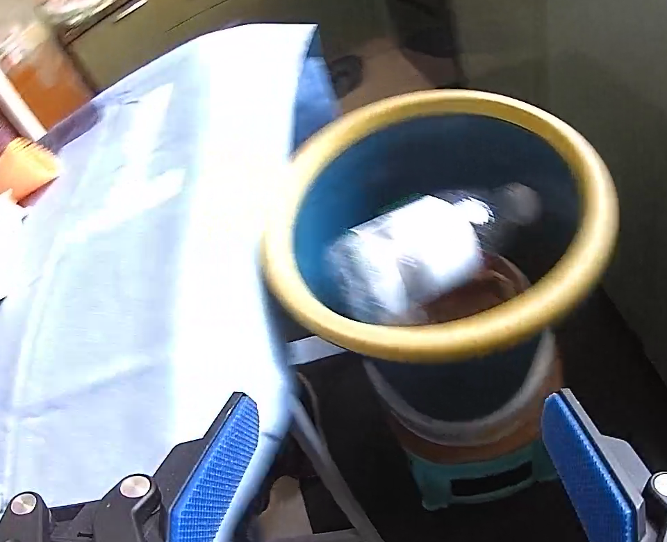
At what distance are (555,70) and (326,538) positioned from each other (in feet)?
3.082

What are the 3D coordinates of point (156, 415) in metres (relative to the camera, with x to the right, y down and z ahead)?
(-0.086, 0.067, 0.184)

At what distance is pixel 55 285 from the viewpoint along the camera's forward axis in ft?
0.943

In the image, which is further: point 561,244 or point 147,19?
point 147,19

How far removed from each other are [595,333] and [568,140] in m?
0.631

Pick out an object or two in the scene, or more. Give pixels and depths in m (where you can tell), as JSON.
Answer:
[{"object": "clear plastic bottle", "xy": [420, 249]}, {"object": "orange-topped carton", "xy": [22, 172]}, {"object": "light blue cloth", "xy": [121, 249], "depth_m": 0.274}, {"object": "small teal stool", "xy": [483, 481]}]

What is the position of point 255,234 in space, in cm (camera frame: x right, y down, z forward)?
(-5.2, -2.4, 28.1)

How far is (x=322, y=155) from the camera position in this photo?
0.336 meters

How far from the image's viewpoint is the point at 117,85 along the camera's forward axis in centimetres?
46.9

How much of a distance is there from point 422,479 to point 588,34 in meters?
0.703

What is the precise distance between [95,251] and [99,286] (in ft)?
0.142

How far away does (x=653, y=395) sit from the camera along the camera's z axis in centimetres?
61.2

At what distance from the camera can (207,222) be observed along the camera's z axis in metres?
0.254

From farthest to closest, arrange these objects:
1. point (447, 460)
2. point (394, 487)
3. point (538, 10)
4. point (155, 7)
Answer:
point (155, 7) > point (394, 487) > point (538, 10) > point (447, 460)

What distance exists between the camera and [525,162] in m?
0.305

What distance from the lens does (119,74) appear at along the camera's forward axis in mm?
1619

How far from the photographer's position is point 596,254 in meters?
0.199

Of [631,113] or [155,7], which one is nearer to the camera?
[631,113]
